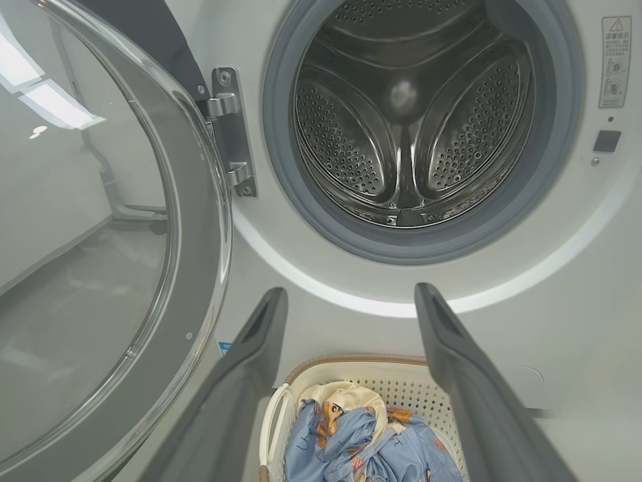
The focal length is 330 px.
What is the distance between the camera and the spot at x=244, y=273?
18.4 inches
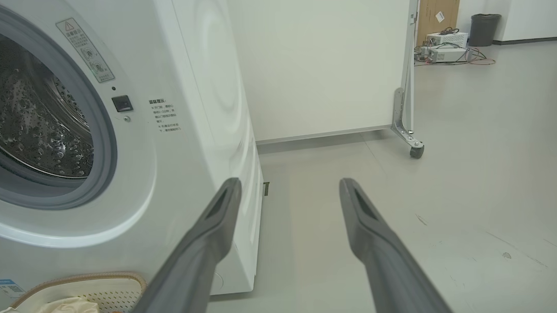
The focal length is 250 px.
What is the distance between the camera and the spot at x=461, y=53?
84.2 inches
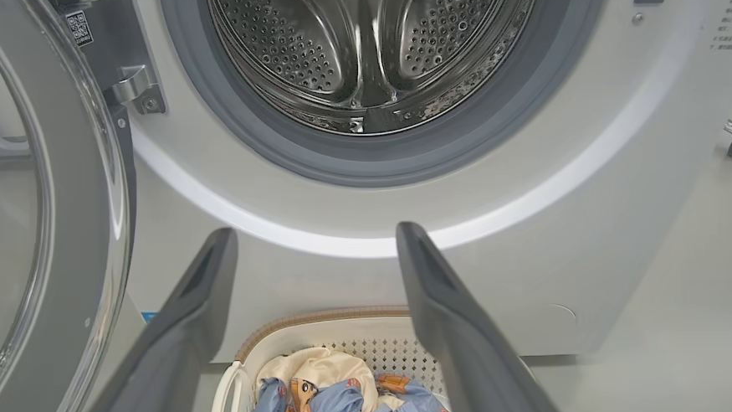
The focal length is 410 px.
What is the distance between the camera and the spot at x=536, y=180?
16.6 inches
